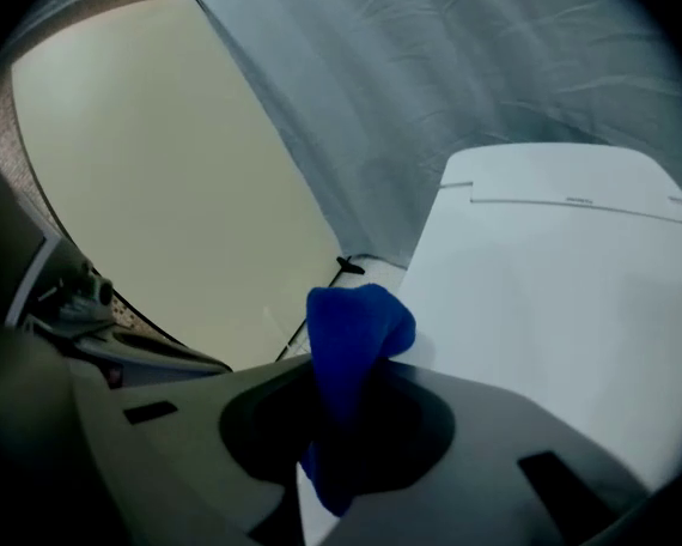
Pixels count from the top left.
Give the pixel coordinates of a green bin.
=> I can't find the green bin in this picture.
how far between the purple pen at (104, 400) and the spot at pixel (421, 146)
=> There isn't a purple pen in this view.
The spot at pixel (463, 266) further away than the spot at pixel (271, 301)? Write 1 for yes and 0 for no.
=> 0
Which one is deeper in the image, the spot at pixel (349, 262) or the spot at pixel (455, 214)?
=> The spot at pixel (349, 262).
Now find how far the spot at pixel (251, 176) is from the cloth at (352, 334).
=> 75.6 centimetres.
